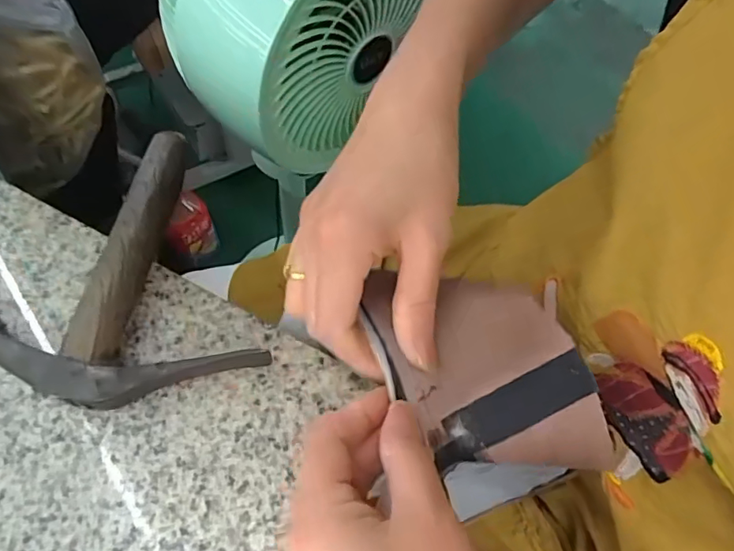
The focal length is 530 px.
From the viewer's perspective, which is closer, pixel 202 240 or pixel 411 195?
pixel 411 195

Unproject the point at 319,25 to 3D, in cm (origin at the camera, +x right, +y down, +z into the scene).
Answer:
(-3.4, -18.0, 38.3)

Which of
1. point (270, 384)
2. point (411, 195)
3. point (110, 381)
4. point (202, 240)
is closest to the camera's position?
point (411, 195)

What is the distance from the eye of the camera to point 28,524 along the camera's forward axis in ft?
0.73

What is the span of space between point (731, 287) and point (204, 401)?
8.56 inches

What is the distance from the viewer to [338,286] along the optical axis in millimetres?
209

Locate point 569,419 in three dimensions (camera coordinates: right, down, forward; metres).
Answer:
(0.078, 0.056, 0.205)

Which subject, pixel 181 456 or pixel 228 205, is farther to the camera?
pixel 228 205

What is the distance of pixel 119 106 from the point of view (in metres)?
1.34

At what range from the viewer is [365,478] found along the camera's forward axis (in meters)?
0.20

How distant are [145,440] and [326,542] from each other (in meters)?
0.12

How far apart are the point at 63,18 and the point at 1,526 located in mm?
552

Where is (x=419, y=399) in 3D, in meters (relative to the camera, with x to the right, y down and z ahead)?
(0.022, 0.052, 0.221)

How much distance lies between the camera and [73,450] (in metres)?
0.24

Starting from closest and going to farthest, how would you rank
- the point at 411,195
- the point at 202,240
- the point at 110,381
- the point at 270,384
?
the point at 411,195 → the point at 110,381 → the point at 270,384 → the point at 202,240

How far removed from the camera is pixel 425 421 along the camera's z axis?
0.22 metres

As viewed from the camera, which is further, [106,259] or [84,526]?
[106,259]

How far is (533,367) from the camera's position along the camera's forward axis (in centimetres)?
21.6

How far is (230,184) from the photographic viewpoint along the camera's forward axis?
45.53 inches

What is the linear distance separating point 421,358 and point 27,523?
0.588 feet

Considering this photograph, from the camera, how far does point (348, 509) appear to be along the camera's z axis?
0.17m

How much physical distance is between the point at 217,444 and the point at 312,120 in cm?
29.9

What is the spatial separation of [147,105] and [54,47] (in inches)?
29.00
